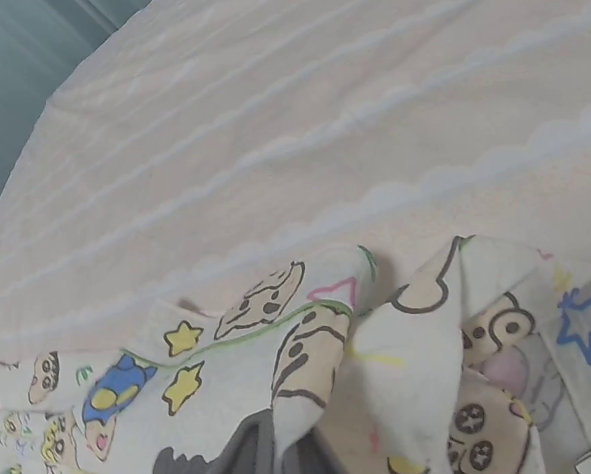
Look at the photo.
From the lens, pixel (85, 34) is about 1124 millimetres away.
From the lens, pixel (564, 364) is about 105 millimetres away.
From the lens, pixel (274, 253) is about 193 millimetres away.
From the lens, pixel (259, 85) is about 293 millimetres away.
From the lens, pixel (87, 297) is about 275 millimetres away.
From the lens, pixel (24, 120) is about 1338 millimetres away.
